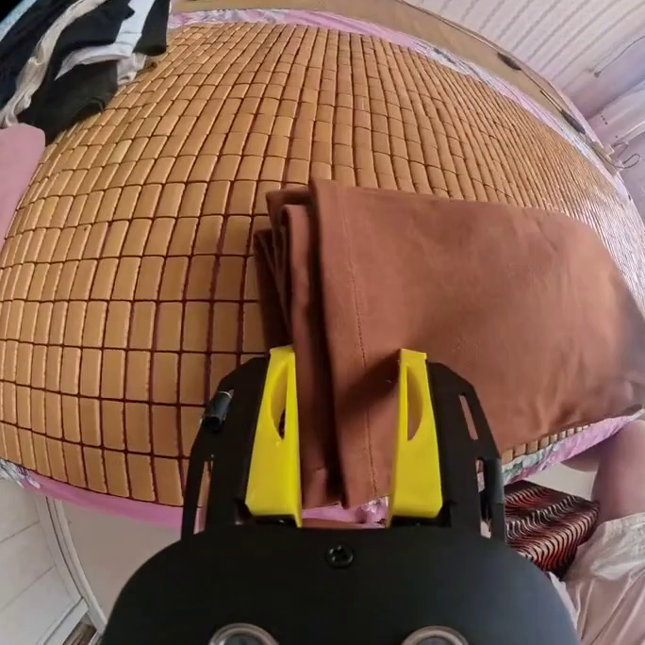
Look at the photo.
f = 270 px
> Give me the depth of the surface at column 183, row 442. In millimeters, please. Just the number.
195
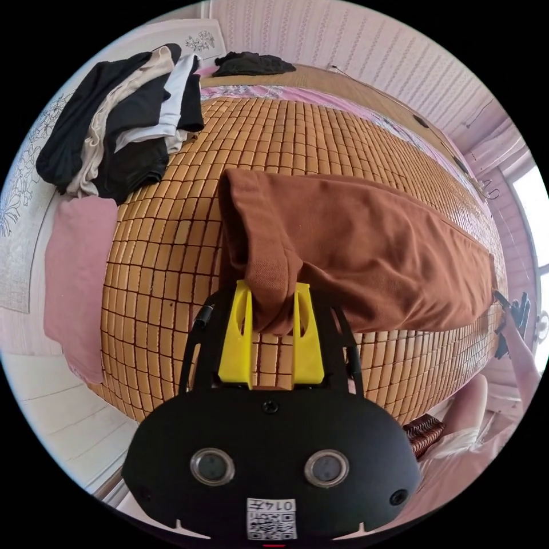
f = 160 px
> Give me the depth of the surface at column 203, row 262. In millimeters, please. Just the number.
229
